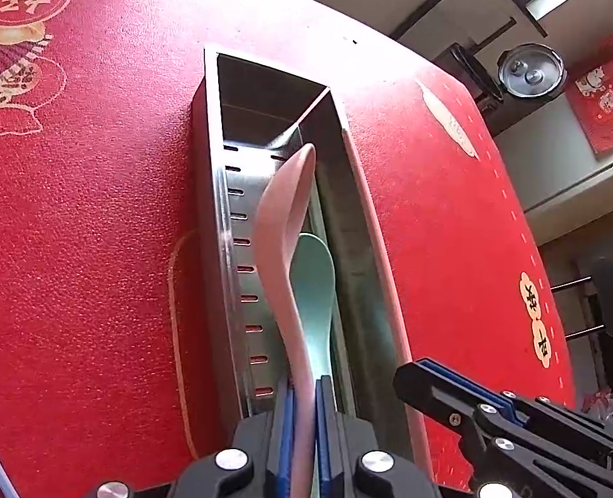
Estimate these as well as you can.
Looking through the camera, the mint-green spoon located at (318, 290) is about 19.8 cm away.
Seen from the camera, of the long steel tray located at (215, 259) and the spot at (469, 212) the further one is the spot at (469, 212).
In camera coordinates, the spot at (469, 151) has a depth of 45.3 cm.
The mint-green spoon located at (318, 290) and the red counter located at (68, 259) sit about 12.5 cm from each other.
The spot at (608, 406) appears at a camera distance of 200.4 cm.
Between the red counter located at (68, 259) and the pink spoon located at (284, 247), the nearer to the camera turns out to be the pink spoon.
